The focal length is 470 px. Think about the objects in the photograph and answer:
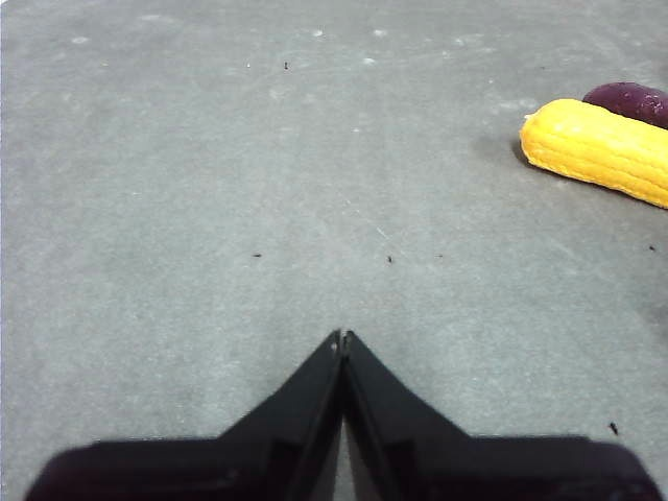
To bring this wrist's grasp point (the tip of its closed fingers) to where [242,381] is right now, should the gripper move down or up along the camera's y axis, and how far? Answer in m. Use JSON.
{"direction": "down", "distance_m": 0.029}

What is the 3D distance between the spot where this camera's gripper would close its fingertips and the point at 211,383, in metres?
0.093

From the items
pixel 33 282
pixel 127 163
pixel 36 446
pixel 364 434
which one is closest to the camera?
pixel 364 434

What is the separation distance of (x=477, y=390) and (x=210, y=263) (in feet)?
0.482

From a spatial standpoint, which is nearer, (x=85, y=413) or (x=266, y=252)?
(x=85, y=413)

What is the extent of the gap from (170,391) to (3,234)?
0.153 meters

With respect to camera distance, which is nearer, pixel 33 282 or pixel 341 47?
pixel 33 282

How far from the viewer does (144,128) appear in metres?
0.351

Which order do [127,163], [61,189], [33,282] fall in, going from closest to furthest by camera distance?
[33,282] → [61,189] → [127,163]

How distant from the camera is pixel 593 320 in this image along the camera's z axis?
0.227 m

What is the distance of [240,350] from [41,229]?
0.489 ft

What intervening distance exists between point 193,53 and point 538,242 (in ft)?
1.178

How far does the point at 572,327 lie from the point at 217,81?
1.101 ft

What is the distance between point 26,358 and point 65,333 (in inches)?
0.70

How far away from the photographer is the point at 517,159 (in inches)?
12.85

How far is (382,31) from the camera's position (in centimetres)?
49.2

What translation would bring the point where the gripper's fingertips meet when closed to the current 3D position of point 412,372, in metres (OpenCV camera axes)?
(0.031, 0.026, 0.073)

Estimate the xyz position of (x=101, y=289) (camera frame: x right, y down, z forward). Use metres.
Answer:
(-0.120, 0.019, 0.238)

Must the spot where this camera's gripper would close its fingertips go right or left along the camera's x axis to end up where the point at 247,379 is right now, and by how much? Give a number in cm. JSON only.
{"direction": "left", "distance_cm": 4.0}

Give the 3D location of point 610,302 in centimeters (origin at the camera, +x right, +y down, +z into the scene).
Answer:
(13.2, 2.5, 23.5)

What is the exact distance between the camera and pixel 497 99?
0.389 metres

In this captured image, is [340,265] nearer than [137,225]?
Yes

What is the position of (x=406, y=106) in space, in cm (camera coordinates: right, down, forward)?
(5.2, -11.5, 37.9)

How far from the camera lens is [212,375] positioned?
0.204 m

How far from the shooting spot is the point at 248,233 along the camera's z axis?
270 mm

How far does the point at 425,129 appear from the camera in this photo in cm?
35.3

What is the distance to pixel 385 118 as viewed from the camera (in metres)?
0.366
